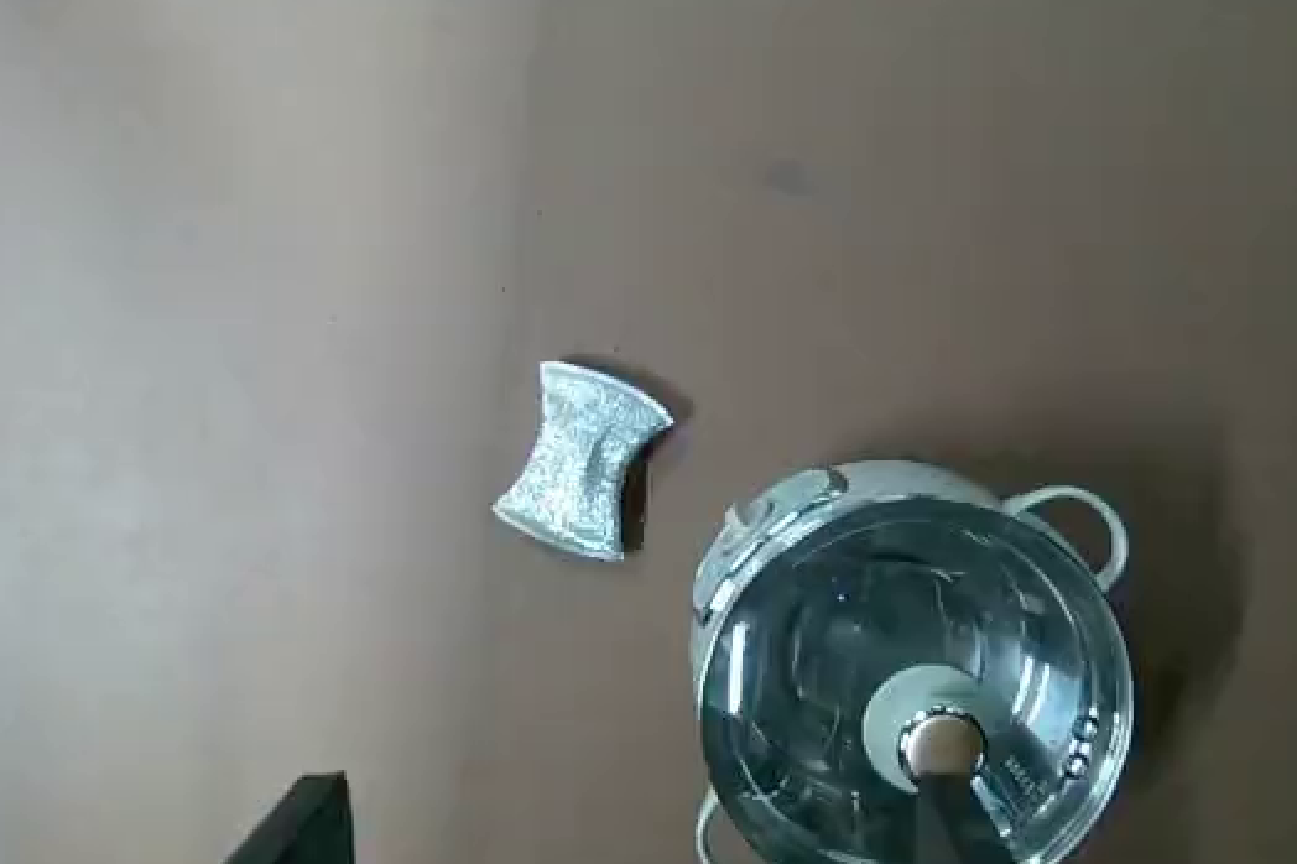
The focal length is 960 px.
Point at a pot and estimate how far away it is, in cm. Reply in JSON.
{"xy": [882, 592], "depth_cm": 63.5}
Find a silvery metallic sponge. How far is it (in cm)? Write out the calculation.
Pixel: (597, 419)
Edges: (556, 545), (611, 378)
Apparent size = √((611 − 556)² + (545 − 378)²) = 176 px
Real size ≈ 11.8 cm
Distance = focal length × real size ÷ apparent size = 960 × 11.8 ÷ 176 = 64.4 cm
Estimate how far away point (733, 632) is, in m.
0.554
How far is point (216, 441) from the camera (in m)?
0.652
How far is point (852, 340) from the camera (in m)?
0.641
